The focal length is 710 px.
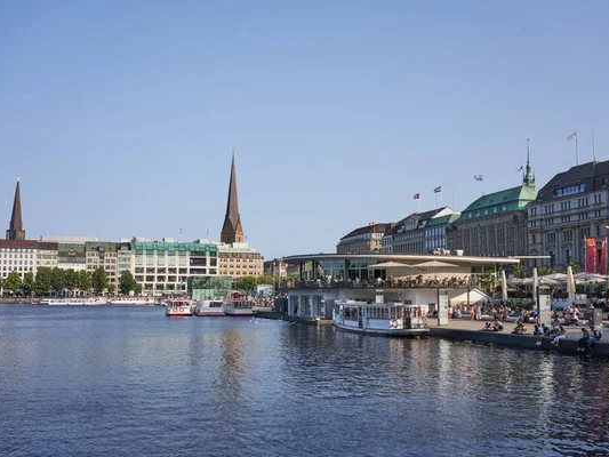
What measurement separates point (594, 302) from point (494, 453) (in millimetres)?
55273

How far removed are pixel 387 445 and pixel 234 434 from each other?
6.57 m

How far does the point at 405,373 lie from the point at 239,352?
20.1 m

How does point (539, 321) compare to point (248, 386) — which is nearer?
point (248, 386)

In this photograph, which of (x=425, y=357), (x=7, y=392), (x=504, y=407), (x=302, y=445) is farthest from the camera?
(x=425, y=357)

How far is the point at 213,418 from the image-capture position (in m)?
33.1

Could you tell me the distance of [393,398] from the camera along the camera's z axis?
37.4 metres

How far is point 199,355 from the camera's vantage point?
59776mm

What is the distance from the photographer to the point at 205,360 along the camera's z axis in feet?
184

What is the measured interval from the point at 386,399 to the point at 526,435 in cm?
934

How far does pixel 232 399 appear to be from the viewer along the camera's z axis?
124ft

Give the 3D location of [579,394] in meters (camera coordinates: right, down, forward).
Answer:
(14.41, 8.70, 37.06)

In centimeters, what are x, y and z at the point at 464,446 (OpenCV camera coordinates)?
(627, 854, 2776)

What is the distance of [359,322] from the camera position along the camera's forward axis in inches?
3087

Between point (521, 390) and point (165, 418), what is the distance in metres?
19.2

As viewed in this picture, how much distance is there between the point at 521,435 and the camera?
29145mm

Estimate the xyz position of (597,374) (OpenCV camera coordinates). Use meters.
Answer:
(17.85, 8.89, 43.23)

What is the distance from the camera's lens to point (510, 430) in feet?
98.9

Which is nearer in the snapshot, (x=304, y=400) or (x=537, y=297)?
(x=304, y=400)

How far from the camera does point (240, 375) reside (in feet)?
154

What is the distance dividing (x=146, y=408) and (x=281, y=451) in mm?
10902

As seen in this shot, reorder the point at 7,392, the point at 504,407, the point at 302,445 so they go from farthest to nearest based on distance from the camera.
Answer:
the point at 7,392, the point at 504,407, the point at 302,445

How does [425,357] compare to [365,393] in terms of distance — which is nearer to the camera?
[365,393]
